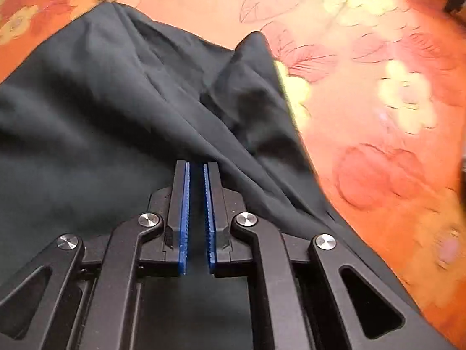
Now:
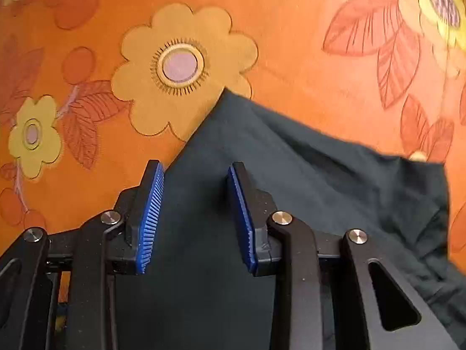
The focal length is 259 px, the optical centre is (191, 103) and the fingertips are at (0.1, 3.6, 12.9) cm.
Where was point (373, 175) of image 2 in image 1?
[198, 58]
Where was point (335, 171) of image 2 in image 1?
[161, 44]
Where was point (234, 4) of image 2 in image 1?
out of view
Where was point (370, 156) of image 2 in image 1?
[198, 42]
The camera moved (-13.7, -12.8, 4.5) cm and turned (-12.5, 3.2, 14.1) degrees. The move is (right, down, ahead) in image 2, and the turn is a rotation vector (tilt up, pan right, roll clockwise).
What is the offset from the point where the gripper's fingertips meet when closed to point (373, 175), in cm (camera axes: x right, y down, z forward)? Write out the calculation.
Same point in image 1: (198, 58)
Lens distortion: too large to triangulate
Estimated depth ≈ 13.6 cm
Right of the camera ≈ 12.0 cm
Down from the camera ≈ 4.8 cm
Offset = (right, down, depth) − fingertips = (12.0, 4.8, 13.6) − (0.1, 3.6, 12.9) = (11.9, 1.2, 0.7) cm
Would the fingertips close on that exact spot? no
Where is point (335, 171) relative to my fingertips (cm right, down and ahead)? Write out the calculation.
Same point in image 1: (161, 44)
Lens distortion: too large to triangulate
Estimated depth ≈ 14.2 cm
Right of the camera ≈ 9.1 cm
Down from the camera ≈ 4.3 cm
Offset = (right, down, depth) − fingertips = (9.1, 4.3, 14.2) − (0.1, 3.6, 12.9) = (9.0, 0.7, 1.3) cm
Would the fingertips close on that exact spot? no
